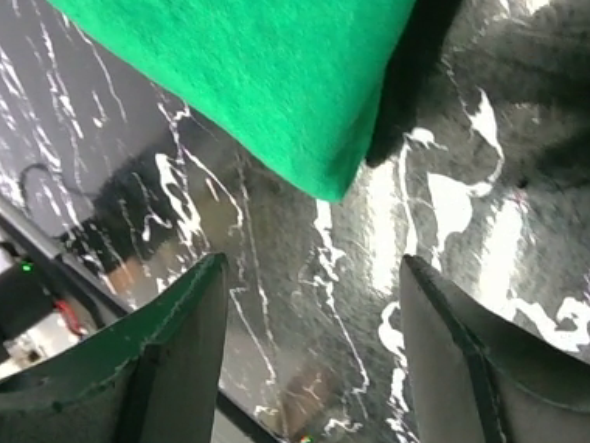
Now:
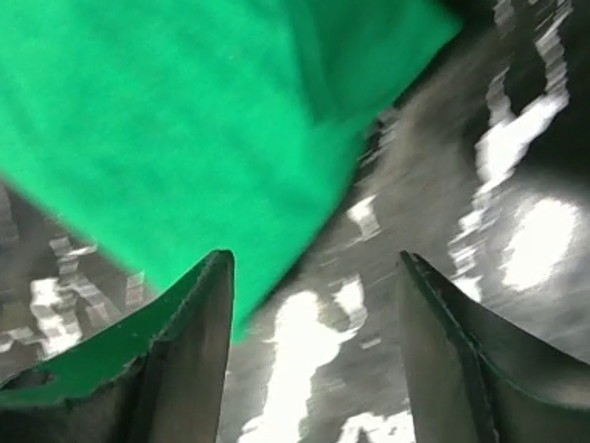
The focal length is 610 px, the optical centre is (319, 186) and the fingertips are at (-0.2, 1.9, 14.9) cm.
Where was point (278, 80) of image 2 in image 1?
out of view
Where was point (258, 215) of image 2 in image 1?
[324, 1]
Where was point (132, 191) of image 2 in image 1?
[189, 5]
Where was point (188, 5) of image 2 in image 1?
out of view
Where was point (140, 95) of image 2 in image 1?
out of view
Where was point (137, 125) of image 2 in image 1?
out of view
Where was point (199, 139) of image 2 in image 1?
out of view
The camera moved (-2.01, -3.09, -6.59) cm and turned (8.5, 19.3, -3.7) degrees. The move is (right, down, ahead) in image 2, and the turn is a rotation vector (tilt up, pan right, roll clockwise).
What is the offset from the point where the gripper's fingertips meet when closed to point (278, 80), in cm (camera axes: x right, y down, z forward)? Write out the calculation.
Same point in image 1: out of view, so can't triangulate
Depth ≈ 17.3 cm
Right of the camera = (x - centre x) · depth / focal length = (278 - 319) · 17.3 / 610 = -1.2 cm
Down from the camera = (y - centre y) · depth / focal length = (80 - 186) · 17.3 / 610 = -3.0 cm
From the fingertips = (right, down, depth) - fingertips = (-1.2, -3.0, 17.3) - (-0.2, 1.9, 14.9) = (-1.0, -4.9, 2.4) cm
Would closing now pinch that exact spot? no
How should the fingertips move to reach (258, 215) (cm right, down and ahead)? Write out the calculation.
Same point in image 1: (324, 1)
Lens distortion: small
Corrected for the turn = (324, 1) rotated by (-8.5, -19.3, 3.7) degrees = (124, 84)
Shift in x = 124 - 258 = -134 px
Pixels from centre = 124 - 319 = -195 px
Depth = (focal length · move right - pixels from centre · move ahead) / shift = (610 · (-2.01) - (-195) · (-6.59)) / (-134) = (-1226.1 - 1285.05) / (-134) = -2511.15 / (-134) = 18.7 cm
Right of the camera = (x - centre x) · depth / focal length = (258 - 319) · 18.7 / 610 = -1.9 cm
Down from the camera = (y - centre y) · depth / focal length = (215 - 186) · 18.7 / 610 = 0.9 cm
From the fingertips = (right, down, depth) - fingertips = (-1.9, 0.9, 18.7) - (-0.2, 1.9, 14.9) = (-1.7, -1.0, 3.8) cm
Would closing now pinch that exact spot? no
